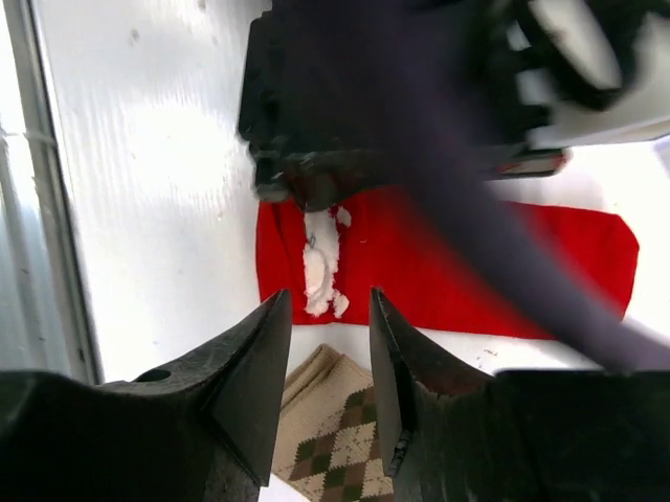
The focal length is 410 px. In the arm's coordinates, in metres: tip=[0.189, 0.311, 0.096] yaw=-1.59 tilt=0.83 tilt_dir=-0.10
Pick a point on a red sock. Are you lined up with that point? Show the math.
Red sock: at (392, 253)
Spot straight below the gripper: (322, 276)
Gap right in the image ≈ 0.038 m
Gap up in the image ≈ 0.012 m
Image right, in the arm's axes = (cos(yaw), sin(yaw)) = (cos(-1.59), sin(-1.59)) = (-0.019, -1.000)
Image up, in the arm's axes = (-sin(yaw), cos(yaw)) = (1.000, -0.019)
Move = gap right * image right + gap up * image up = 0.038 * (-0.019, -1.000) + 0.012 * (1.000, -0.019) = (0.011, -0.038) m
Goal = tip + move = (0.189, 0.311) + (0.011, -0.038) = (0.200, 0.273) m
Distance to move = sqrt(0.011^2 + (-0.038)^2) = 0.040 m
Lined up (within 0.02 m)? 0.040 >= 0.02, so no
